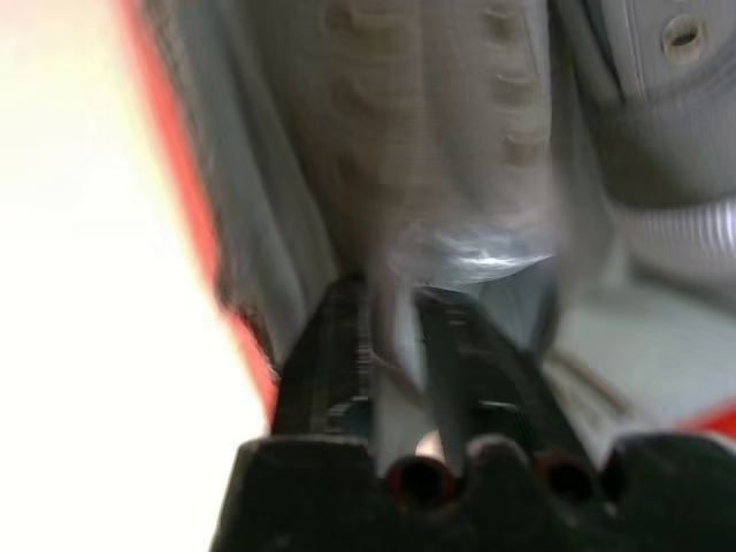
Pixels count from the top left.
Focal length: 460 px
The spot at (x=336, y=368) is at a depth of 7.3 centimeters.
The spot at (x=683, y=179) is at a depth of 11.4 centimeters.
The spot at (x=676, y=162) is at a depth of 11.2 centimeters.
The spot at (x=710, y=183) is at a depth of 11.1 centimeters.
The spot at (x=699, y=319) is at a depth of 14.3 centimeters.
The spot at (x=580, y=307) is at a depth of 14.6 centimeters.
